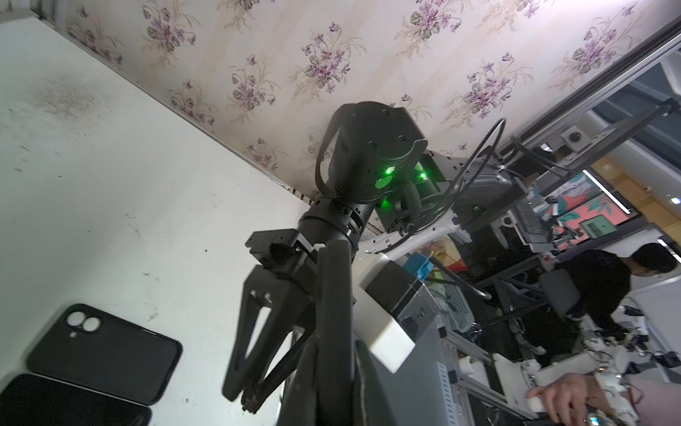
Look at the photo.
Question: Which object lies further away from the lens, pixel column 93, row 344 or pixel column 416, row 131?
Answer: pixel column 93, row 344

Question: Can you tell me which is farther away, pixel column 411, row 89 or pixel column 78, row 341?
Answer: pixel column 411, row 89

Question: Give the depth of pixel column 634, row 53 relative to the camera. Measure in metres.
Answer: 0.579

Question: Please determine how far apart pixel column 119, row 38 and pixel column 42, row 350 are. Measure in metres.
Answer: 0.629

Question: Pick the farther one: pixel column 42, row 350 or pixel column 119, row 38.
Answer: pixel column 119, row 38

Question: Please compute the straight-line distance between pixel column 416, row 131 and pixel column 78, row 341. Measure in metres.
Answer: 0.453

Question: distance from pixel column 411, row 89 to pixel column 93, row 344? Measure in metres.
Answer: 0.731

